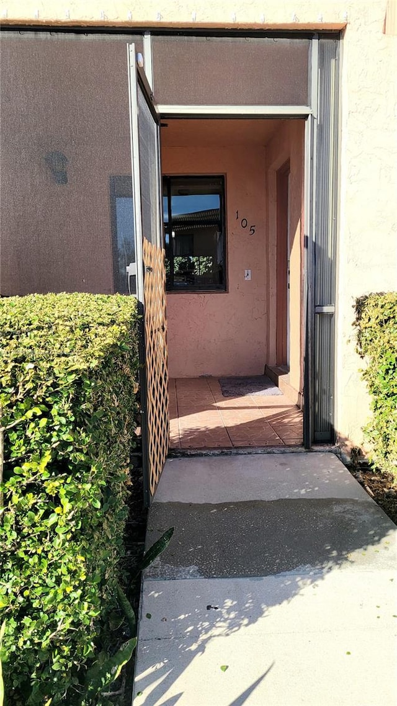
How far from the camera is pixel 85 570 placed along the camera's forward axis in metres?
1.62

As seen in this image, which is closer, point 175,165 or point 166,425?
point 166,425

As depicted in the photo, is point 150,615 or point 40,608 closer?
point 40,608

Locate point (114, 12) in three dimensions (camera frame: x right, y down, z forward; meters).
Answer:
(-0.60, -2.45, 3.56)

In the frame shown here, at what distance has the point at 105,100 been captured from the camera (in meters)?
3.71

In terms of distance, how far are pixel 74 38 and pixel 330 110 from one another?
6.52ft

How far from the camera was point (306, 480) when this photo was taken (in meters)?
3.62

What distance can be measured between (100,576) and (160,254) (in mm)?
2598

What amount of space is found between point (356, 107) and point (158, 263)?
191 centimetres

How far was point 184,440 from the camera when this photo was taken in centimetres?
443

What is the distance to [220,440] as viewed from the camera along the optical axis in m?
4.40

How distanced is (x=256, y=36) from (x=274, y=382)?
13.3 feet

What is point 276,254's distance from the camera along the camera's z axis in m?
6.73

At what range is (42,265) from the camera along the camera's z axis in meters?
3.85

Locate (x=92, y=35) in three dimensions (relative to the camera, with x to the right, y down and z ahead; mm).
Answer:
(-779, -2340, 3643)

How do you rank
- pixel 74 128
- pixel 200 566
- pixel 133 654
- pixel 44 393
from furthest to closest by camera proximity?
pixel 74 128 > pixel 200 566 > pixel 133 654 > pixel 44 393

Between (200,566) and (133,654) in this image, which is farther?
(200,566)

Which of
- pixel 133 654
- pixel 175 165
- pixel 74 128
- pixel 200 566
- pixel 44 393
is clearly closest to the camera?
pixel 44 393

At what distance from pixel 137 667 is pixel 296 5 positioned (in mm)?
4251

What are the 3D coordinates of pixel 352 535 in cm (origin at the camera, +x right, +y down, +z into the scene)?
(90, 107, 290)

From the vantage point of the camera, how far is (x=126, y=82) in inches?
147

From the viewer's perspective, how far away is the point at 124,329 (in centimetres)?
213

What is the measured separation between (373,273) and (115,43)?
2621 millimetres
